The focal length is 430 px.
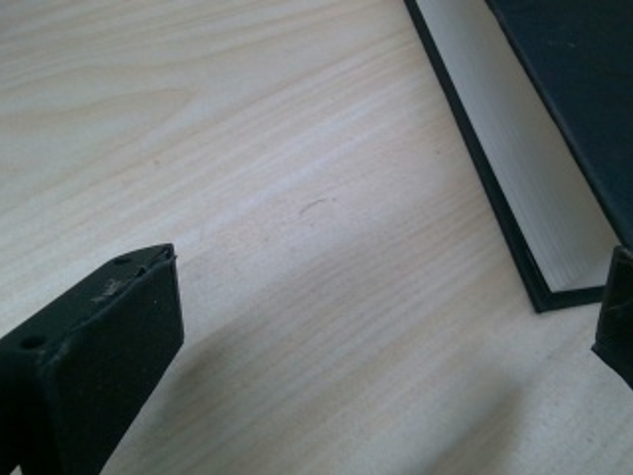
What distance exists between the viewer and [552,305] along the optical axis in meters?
0.12

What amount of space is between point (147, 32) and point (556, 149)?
15.5 cm

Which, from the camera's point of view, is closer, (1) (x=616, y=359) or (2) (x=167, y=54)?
(1) (x=616, y=359)

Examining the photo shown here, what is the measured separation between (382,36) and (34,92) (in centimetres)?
12.6

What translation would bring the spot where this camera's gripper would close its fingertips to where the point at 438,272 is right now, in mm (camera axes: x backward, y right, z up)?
(-10, 17, -3)

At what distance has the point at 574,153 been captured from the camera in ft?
0.43

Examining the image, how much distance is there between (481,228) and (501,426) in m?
0.06

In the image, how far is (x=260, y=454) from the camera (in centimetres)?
9.8

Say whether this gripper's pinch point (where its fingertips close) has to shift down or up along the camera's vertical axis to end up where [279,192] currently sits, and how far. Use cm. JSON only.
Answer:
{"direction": "up", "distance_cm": 2.1}

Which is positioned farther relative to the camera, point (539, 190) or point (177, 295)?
point (539, 190)

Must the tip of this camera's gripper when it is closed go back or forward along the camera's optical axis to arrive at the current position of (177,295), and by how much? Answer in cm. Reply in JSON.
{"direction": "back", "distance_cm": 2.8}

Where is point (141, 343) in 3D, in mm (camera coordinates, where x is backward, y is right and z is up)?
(-74, -29, -18)

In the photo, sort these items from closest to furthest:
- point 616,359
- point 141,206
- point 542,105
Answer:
point 616,359 < point 141,206 < point 542,105

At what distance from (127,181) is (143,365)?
0.239ft

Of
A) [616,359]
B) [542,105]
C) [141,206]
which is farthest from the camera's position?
[542,105]

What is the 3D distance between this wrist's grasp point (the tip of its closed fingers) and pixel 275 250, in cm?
3.2

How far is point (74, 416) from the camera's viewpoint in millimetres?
59

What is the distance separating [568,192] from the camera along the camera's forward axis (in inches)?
5.34

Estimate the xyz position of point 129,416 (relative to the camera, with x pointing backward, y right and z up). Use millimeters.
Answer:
(-72, -30, -29)

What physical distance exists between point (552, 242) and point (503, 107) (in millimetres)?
57

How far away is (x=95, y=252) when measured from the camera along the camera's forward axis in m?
0.12

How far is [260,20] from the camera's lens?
0.17m

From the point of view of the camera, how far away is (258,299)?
11.5 cm

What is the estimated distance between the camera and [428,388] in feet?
0.35

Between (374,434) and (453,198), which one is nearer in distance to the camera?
(374,434)

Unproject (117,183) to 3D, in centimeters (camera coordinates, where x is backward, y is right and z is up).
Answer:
(-13.0, -5.8, 1.6)
